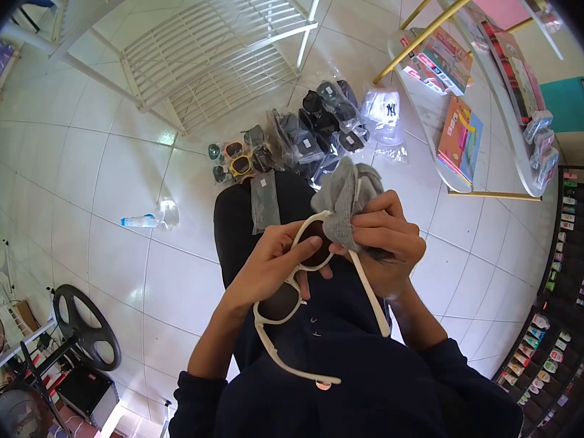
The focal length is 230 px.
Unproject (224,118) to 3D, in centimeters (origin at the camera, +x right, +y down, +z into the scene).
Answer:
(-19.3, -29.5, 59.0)

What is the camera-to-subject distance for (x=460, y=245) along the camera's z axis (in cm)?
72.6

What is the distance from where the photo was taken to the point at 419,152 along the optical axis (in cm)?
66.4

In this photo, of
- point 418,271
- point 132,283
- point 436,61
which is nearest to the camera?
point 436,61

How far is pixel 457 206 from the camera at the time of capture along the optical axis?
0.71 metres

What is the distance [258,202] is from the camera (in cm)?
52.6

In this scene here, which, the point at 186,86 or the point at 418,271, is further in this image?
the point at 418,271

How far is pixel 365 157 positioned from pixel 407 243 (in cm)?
54.5

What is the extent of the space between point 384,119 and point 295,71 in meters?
0.30

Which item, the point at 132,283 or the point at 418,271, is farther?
the point at 418,271

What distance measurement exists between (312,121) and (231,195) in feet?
0.93

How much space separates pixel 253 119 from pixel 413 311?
59.6cm

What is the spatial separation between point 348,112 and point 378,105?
114 mm

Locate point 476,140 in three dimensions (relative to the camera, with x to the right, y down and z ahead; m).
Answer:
(0.640, -0.276, 0.543)

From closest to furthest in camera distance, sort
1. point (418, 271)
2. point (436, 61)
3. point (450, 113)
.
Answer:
1. point (436, 61)
2. point (450, 113)
3. point (418, 271)

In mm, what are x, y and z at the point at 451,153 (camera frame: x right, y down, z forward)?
(486, -202, 537)

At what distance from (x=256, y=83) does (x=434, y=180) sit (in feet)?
2.23

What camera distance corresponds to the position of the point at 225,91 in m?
0.57

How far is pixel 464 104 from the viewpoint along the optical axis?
1.731 ft

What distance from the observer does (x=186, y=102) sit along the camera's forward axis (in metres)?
0.58

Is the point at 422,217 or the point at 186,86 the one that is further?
the point at 422,217

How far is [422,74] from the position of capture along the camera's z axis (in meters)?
0.47

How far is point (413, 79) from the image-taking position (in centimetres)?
50.3
